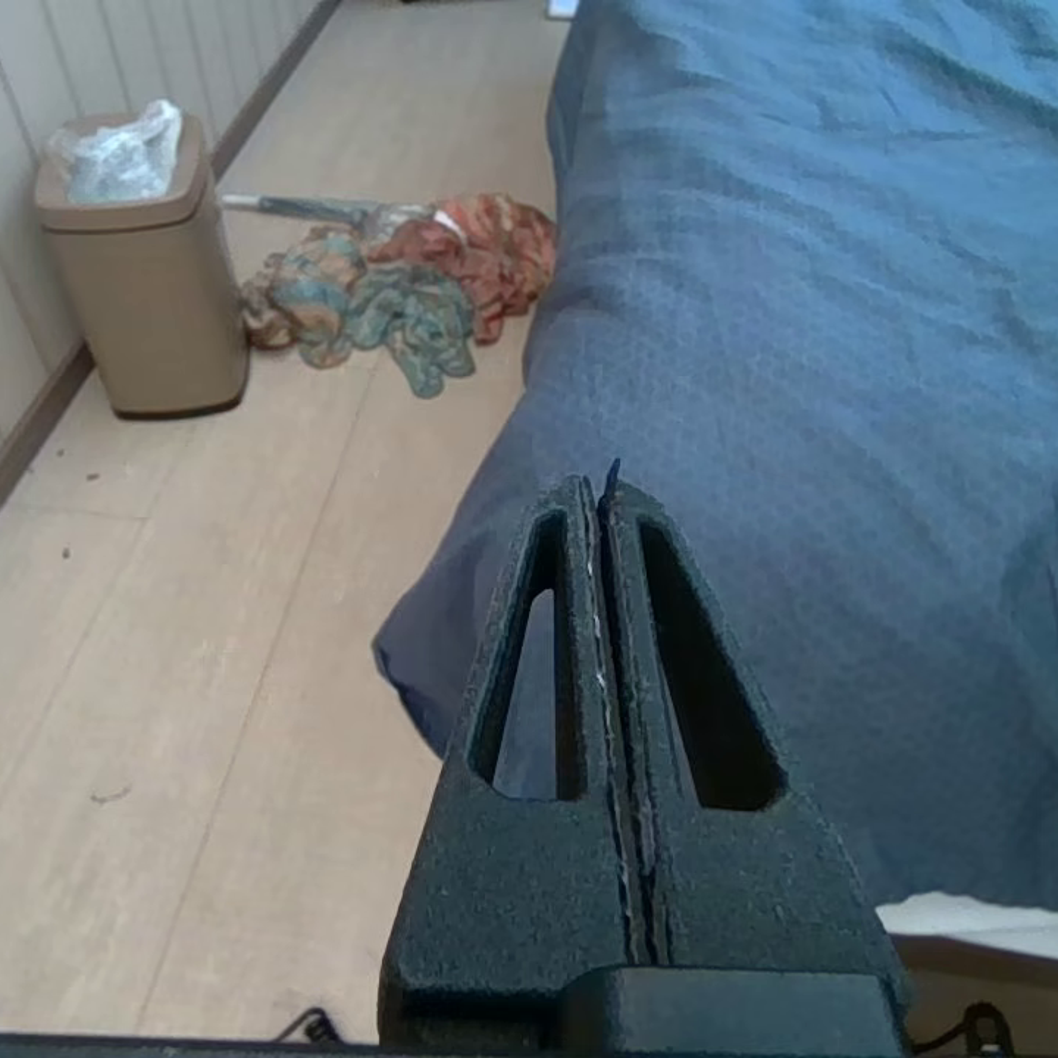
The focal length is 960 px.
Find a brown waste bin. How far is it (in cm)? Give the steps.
Location: (138, 252)
Opposite edges: (71, 296), (228, 256)
Apparent size = sqrt((228 - 71)^2 + (296 - 256)^2) = 162 px
Real size ≈ 19.0 cm
Depth = focal length * real size / apparent size = 960 * 19.0 / 162 = 112.6 cm
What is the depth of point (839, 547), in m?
0.355
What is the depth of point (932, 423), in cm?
37.5
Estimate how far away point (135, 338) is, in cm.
117.4
